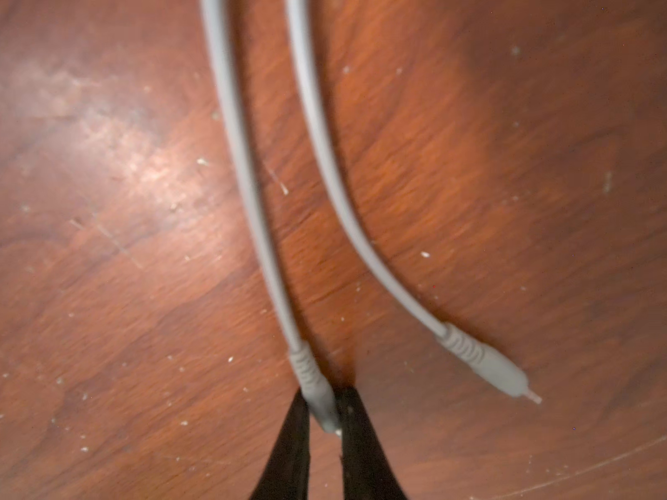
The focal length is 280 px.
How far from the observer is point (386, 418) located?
0.10 metres

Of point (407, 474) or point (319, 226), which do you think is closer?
point (319, 226)

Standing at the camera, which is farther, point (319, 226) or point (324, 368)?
point (324, 368)

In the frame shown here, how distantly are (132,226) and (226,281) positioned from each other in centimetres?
2.4

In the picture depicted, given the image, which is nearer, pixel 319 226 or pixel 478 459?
pixel 319 226

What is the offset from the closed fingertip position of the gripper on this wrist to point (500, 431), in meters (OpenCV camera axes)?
(0.069, 0.018, 0.018)

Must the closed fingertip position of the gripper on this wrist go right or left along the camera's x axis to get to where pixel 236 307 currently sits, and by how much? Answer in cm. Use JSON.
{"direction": "left", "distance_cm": 2.3}

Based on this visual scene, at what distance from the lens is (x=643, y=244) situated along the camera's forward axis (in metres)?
0.07

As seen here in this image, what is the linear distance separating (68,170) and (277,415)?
0.09 m

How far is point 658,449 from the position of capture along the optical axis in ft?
0.41

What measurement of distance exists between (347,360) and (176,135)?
7.3 cm

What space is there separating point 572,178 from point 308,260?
6.4cm

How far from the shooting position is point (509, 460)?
12.5 centimetres

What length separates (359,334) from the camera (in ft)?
0.28

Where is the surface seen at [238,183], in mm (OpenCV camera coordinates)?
(-21, -14, 61)

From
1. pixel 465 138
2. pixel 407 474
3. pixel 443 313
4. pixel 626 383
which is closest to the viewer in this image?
pixel 465 138

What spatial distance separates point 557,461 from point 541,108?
14.4 centimetres

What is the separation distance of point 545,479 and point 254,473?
0.13 meters

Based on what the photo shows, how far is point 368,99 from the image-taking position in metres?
0.06

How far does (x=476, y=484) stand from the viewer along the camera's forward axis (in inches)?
5.23

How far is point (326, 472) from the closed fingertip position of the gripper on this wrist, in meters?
0.05

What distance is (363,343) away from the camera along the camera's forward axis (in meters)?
0.09

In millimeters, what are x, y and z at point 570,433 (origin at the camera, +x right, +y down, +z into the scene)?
(95, 69, 117)

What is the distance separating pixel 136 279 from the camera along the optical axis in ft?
0.23

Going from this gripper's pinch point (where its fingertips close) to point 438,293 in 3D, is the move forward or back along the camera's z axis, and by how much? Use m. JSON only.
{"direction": "back", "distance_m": 0.017}

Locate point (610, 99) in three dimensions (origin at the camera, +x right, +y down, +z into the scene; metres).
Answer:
(0.056, -0.029, 0.058)

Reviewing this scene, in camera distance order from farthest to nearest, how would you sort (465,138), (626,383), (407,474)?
(407,474), (626,383), (465,138)
